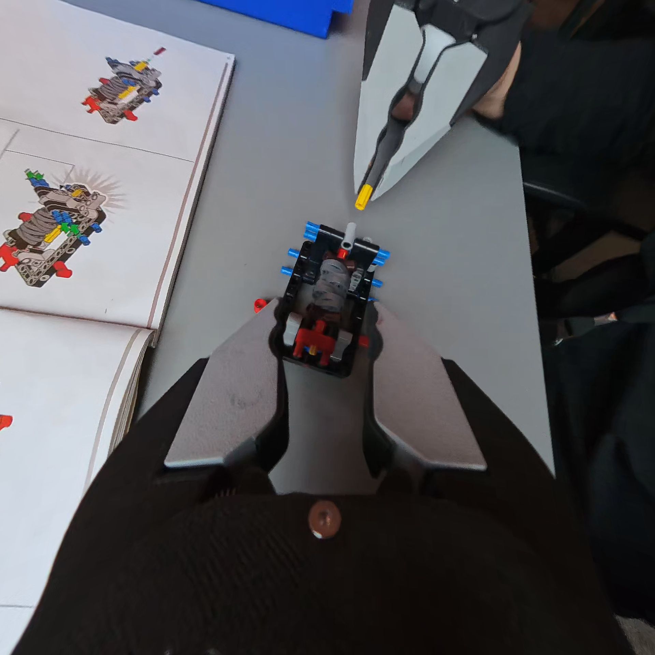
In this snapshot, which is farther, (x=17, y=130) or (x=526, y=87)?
(x=526, y=87)

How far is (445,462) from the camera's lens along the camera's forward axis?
6.3cm

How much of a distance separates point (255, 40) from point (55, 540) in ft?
1.325

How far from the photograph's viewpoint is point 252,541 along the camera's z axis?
0.154ft

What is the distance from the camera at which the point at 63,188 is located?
0.578 ft

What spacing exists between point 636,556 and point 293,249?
1.143 ft

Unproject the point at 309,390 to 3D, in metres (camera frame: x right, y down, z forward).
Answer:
(-0.011, 0.040, 0.175)

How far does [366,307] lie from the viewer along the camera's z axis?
197 mm

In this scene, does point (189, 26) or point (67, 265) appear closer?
point (67, 265)

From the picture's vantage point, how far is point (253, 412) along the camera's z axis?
0.074m

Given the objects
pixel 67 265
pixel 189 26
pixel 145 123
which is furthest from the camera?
pixel 189 26

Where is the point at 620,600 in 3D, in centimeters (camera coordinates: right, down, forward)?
(25.2, 23.6, 23.7)

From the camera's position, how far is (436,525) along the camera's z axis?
4.9 centimetres

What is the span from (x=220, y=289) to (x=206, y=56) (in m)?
0.222

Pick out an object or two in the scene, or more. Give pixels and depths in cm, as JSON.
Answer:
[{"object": "grey tabletop", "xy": [284, 148], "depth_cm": 23.2}, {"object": "red block", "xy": [315, 341], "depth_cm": 15.8}, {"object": "light grey connector", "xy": [348, 237], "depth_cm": 17.0}, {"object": "lego chassis", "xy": [331, 294], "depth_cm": 16.4}]

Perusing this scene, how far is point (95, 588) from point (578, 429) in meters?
0.315

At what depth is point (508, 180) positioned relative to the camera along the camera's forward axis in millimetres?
285

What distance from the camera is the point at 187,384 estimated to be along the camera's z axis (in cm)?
8.3
